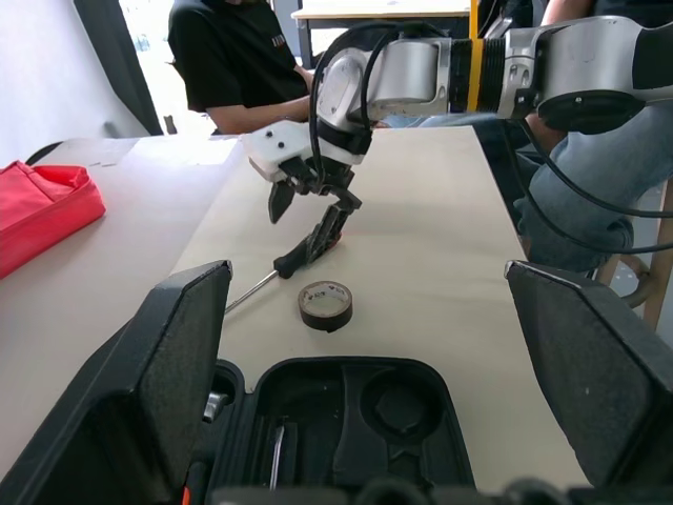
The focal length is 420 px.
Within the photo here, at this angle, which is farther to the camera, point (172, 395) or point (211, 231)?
point (211, 231)

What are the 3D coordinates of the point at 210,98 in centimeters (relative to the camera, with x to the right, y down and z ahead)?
(-27.9, -34.9, 91.3)

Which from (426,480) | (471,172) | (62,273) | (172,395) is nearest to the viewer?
(172,395)

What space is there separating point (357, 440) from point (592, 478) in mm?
214

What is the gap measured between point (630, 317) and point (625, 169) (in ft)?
2.53

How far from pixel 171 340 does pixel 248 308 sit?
34.0 cm

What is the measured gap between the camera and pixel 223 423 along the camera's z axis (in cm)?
27.9

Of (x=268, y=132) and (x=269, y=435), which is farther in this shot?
(x=268, y=132)

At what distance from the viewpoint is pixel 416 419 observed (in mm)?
279

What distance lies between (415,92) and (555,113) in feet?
0.34

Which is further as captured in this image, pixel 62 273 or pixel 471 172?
pixel 471 172

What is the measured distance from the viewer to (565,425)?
0.08 metres

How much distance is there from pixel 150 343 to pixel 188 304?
0.01 meters

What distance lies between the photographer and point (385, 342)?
14.22 inches

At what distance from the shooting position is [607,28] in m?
0.28

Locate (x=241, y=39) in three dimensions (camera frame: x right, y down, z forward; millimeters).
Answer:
(-214, -485, 919)

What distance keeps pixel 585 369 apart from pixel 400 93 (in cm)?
28.9

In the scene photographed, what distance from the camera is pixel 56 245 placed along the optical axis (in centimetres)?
52.0

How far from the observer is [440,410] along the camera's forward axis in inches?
11.04

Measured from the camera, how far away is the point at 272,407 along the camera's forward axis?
29.2 cm

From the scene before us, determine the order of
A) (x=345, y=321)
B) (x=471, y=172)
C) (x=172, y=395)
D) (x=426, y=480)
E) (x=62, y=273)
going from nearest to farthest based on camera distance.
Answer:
1. (x=172, y=395)
2. (x=426, y=480)
3. (x=345, y=321)
4. (x=62, y=273)
5. (x=471, y=172)

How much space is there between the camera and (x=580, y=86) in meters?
0.29

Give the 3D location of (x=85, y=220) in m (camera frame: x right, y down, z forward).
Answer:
(-0.331, -0.047, 0.541)
